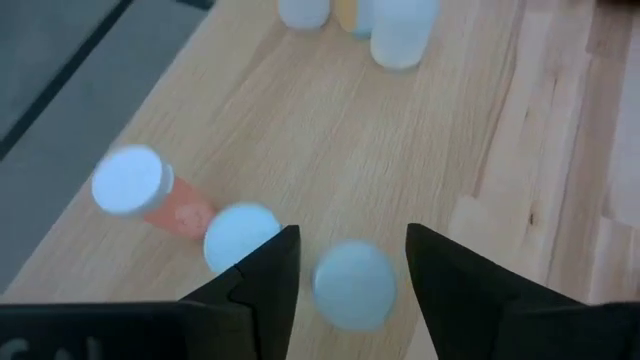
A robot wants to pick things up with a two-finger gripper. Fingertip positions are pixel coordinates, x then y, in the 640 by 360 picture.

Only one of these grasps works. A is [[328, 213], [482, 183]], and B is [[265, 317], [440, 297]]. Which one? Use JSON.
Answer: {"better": "B", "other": "misses"}

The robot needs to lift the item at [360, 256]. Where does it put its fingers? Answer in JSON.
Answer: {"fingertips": [[301, 252], [405, 331]]}

